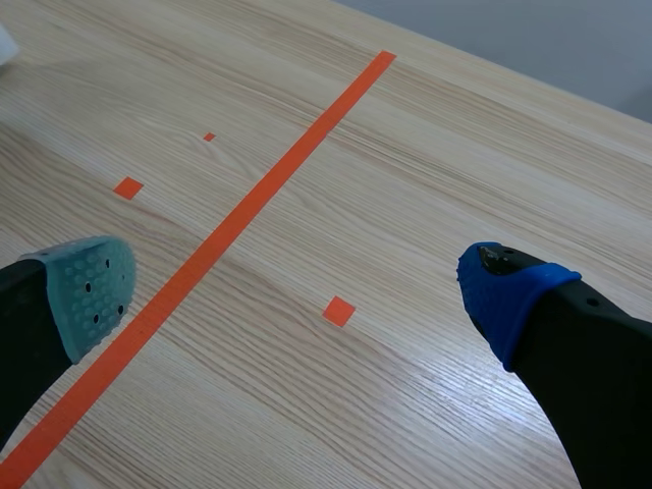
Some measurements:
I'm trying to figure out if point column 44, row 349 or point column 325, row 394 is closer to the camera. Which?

Point column 44, row 349.

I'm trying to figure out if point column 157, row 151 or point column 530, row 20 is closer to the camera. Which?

Point column 157, row 151.

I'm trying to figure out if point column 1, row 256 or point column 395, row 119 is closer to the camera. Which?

Point column 1, row 256.

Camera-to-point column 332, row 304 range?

Around 308 mm.

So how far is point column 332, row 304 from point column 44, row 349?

Around 234 mm.

